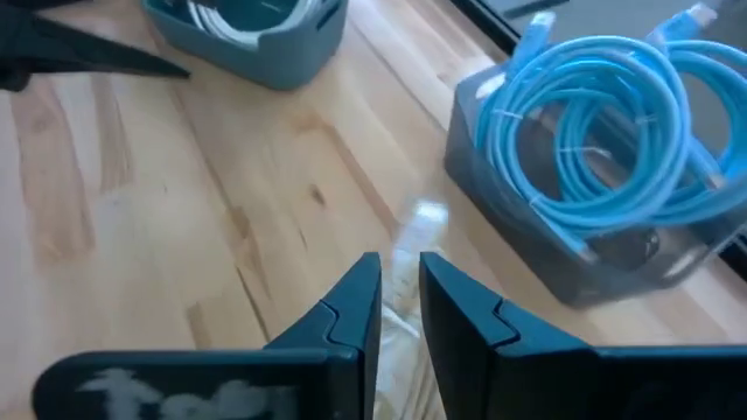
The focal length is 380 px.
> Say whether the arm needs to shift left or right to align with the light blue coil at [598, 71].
Hmm, right.
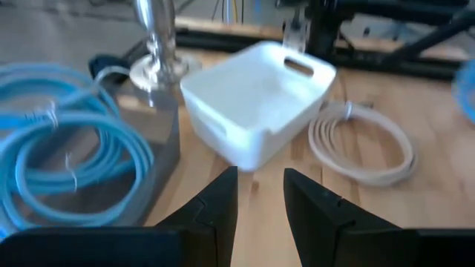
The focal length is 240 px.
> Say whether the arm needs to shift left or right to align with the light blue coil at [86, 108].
Hmm, left.
